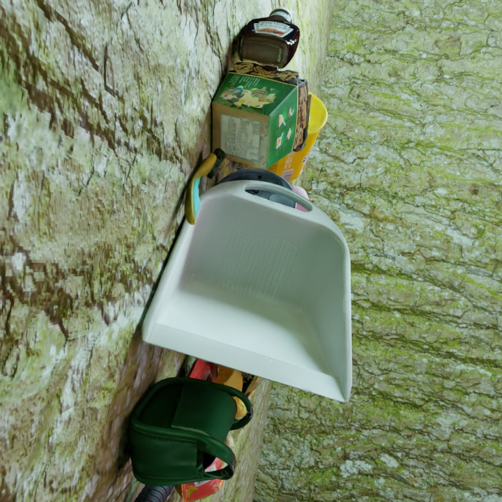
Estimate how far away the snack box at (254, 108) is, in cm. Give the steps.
Endpoints: (255, 63), (255, 167)
Actual size: about 13.7 cm
Size in pixels = 167 - 63 = 104 px
Focal length: about 640 px
Distance = focal length * actual size / size in pixels = 640 * 13.7 / 104 = 84.3 cm
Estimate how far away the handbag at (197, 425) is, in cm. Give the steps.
Endpoints: (128, 418), (251, 418)
Actual size: about 13.1 cm
Size in pixels = 251 - 128 = 123 px
Distance = focal length * actual size / size in pixels = 640 * 13.1 / 123 = 68.2 cm
